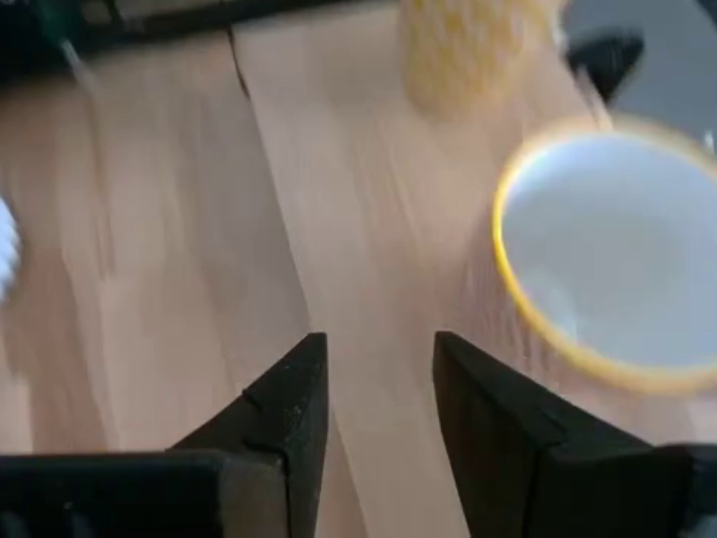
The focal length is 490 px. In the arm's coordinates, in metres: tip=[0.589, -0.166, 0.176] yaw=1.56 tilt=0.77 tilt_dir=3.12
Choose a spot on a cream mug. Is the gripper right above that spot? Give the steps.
Cream mug: pixel (632, 238)
Going straight down, the gripper lands at: (361, 422)
Offset right in the image ≈ 0.094 m
Offset up in the image ≈ 0.055 m
Image right, in the arm's axes = (cos(yaw), sin(yaw)) = (cos(1.56), sin(1.56)) = (0.011, 1.000)
Image up, in the arm's axes = (-sin(yaw), cos(yaw)) = (-1.000, 0.011)
Move = offset right × image right + offset up × image up = 0.094 × (0.011, 1.000) + 0.055 × (-1.000, 0.011) = (-0.054, 0.095) m
New position = tip + move = (0.589, -0.166) + (-0.054, 0.095) = (0.535, -0.071) m
Length of the move = √((-0.054)² + 0.095²) = 0.109 m
Lined up (within 0.02 m)? 0.109 ≥ 0.02, so no
